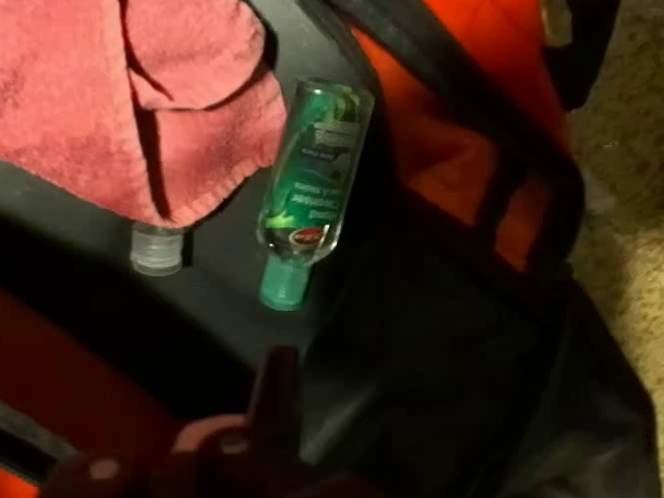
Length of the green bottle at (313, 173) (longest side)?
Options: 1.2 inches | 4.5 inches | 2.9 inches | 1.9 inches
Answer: 4.5 inches
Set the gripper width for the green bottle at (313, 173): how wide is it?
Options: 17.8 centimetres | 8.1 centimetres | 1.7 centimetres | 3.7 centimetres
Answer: 3.7 centimetres
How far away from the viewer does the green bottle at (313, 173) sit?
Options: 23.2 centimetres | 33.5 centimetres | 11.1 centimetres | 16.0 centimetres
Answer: 33.5 centimetres
